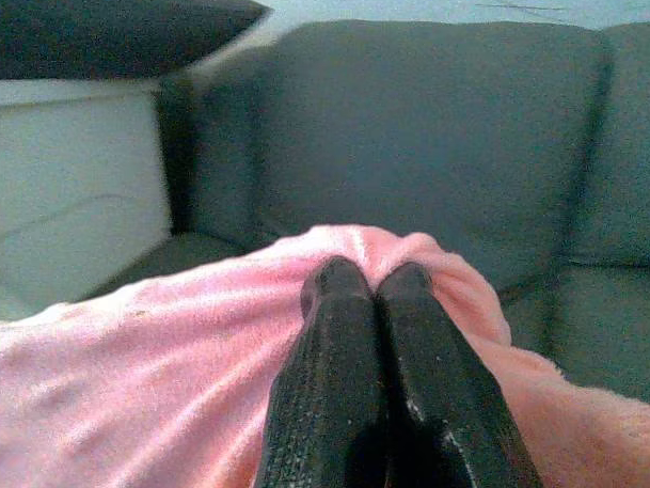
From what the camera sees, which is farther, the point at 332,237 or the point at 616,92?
the point at 616,92

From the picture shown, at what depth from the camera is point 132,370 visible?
11.0 cm

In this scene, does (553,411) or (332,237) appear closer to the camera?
(553,411)

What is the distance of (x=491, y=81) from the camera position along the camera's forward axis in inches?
23.57

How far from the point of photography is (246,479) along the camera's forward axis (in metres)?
0.087

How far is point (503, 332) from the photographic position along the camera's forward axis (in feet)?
0.406

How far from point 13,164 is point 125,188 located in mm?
200

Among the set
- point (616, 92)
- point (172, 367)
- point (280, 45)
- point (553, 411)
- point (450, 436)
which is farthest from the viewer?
point (280, 45)

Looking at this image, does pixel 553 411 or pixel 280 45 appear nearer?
pixel 553 411

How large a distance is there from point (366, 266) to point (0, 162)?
1.733ft

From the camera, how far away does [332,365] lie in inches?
2.44

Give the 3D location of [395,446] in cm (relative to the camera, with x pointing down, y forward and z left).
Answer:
(3.0, 6.4, -1.0)

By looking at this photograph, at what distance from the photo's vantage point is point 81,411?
107 millimetres

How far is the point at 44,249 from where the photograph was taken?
546mm

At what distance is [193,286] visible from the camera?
117 millimetres

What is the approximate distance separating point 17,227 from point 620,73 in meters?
0.794

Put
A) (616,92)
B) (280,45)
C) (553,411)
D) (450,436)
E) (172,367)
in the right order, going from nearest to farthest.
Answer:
(450,436)
(553,411)
(172,367)
(616,92)
(280,45)

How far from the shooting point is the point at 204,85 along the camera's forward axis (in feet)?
2.727

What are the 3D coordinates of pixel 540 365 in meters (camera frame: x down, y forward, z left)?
(0.031, 0.108, -0.054)

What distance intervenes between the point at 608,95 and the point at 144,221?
0.735 m

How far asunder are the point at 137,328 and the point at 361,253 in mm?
61

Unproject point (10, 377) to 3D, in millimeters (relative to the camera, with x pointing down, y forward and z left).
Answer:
(34, 110, 79)

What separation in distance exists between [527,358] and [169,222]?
79.5cm
